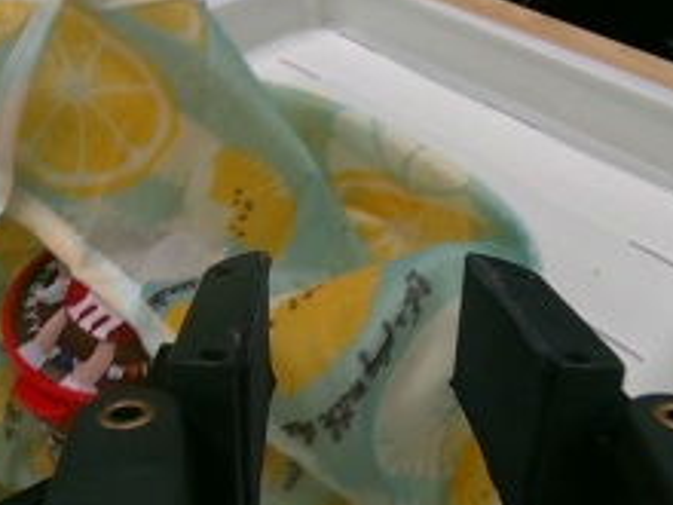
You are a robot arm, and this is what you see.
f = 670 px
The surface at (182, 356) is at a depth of 72 mm.
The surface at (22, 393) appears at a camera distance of 150 mm.
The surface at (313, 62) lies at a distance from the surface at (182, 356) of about 370 mm.
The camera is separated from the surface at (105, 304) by 161 mm.
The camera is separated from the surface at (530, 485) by 76 mm.
